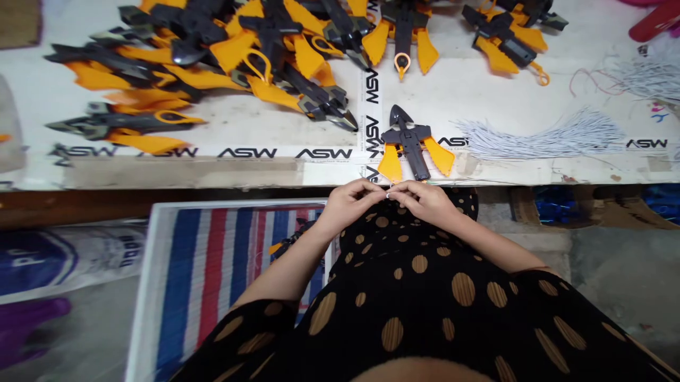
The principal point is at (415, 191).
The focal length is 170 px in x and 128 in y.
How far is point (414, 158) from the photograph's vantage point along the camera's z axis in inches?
12.63

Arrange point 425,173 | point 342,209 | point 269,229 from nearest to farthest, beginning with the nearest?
point 342,209 → point 425,173 → point 269,229

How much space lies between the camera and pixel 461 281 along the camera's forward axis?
209mm

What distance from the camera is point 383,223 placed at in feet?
1.587

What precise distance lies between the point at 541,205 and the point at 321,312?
3.987 ft

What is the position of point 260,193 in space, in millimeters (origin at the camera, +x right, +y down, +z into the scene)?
(-1087, 15, 1174)

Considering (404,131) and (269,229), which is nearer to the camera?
(404,131)

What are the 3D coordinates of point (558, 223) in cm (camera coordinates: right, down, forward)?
(84.2, 24.9, 98.5)

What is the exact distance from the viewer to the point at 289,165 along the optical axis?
34.5 centimetres

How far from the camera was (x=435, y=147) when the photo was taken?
0.340 metres

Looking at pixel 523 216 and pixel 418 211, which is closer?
pixel 418 211

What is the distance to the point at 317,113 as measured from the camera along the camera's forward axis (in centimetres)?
32.4

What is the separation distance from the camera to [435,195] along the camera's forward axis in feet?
0.813

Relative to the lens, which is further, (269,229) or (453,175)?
(269,229)

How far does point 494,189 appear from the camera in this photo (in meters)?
1.236

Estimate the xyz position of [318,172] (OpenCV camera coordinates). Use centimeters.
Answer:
(-20.0, -5.3, 34.6)

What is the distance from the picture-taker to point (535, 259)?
0.974 feet

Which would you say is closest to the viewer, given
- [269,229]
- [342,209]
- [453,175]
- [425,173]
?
[342,209]

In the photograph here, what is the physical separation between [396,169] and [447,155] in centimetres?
10.9

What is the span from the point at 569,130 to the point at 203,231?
4.934 feet

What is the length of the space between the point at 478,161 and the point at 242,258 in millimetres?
1467

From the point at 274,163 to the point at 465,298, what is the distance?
1.473 ft

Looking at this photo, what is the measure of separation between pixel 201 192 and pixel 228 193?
120 millimetres
